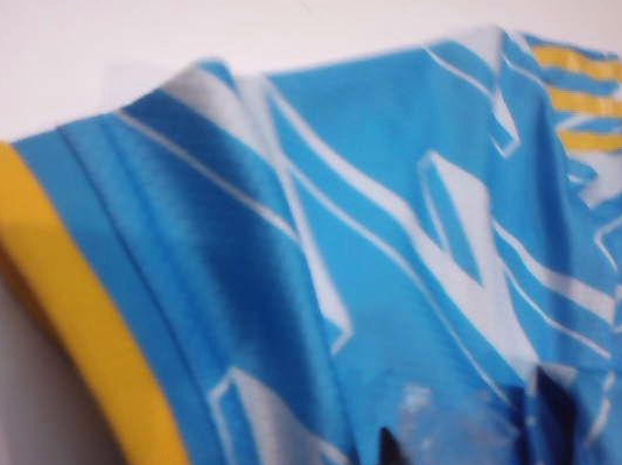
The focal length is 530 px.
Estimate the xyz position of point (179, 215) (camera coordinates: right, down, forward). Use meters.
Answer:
(-0.028, -0.004, 0.114)

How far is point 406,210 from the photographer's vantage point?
0.530ft

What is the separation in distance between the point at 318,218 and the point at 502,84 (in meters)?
0.113

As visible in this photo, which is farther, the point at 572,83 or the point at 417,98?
the point at 572,83

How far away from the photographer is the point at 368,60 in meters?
0.170

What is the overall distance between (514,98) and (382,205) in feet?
0.310

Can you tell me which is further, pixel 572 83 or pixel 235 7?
pixel 572 83

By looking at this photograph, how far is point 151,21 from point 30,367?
0.274 ft

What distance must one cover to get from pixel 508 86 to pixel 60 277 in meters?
0.182

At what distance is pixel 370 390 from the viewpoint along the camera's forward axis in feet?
0.441

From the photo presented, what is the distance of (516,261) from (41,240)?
0.485ft

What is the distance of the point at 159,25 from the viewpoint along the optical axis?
0.434 ft

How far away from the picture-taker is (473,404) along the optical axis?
0.150m

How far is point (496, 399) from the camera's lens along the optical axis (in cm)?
15.5

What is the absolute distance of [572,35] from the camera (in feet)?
0.806

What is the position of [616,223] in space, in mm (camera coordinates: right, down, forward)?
(130, -4, 223)

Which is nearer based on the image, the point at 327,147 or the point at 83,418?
the point at 83,418

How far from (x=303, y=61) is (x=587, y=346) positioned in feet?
0.446

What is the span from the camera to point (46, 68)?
115mm

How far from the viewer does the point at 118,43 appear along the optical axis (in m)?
0.126

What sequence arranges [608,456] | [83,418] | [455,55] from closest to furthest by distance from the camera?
[83,418], [608,456], [455,55]

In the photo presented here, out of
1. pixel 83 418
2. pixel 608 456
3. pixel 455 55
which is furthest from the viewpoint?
pixel 455 55

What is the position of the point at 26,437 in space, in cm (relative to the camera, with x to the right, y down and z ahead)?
(-5.1, 3.7, 9.7)
